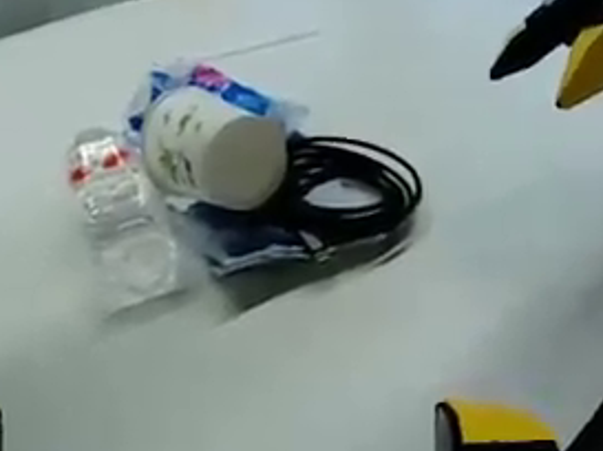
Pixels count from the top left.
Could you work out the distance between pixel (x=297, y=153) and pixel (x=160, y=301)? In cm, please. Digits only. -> 14.9
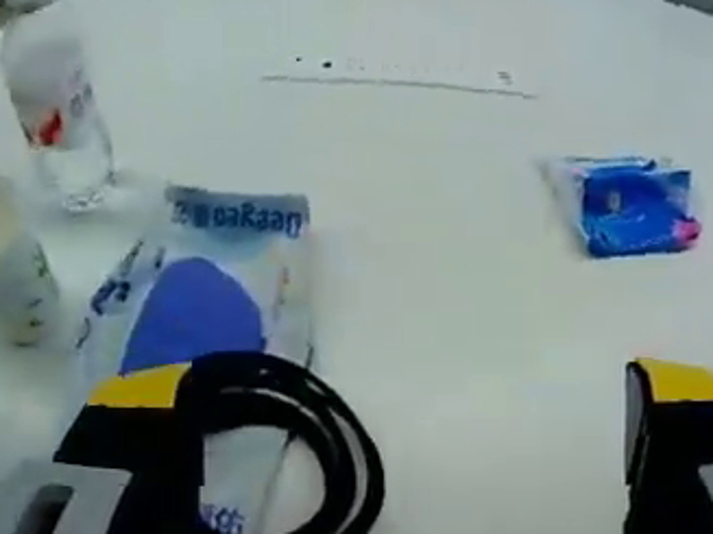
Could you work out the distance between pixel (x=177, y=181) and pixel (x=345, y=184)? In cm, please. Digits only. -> 12.8
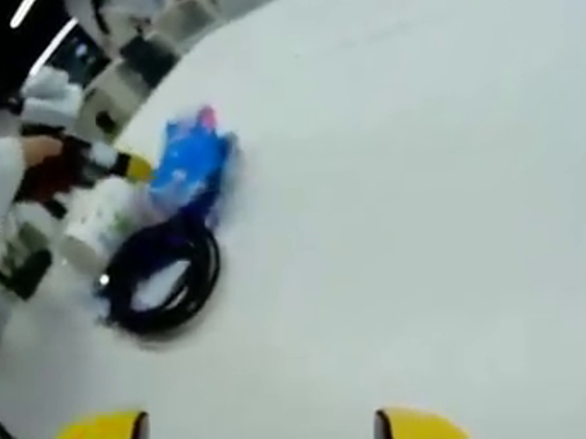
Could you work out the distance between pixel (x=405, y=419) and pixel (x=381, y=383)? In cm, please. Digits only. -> 8.3
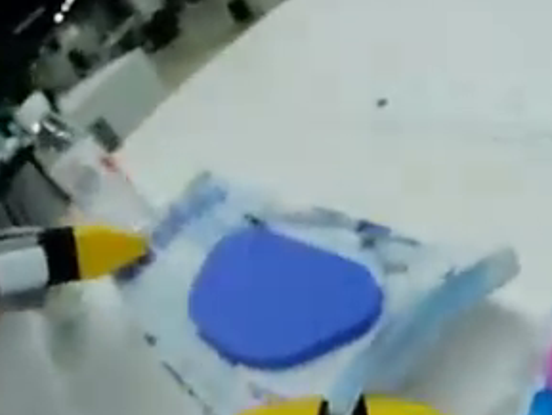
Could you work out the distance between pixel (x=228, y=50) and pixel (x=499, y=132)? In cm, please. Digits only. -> 63.3
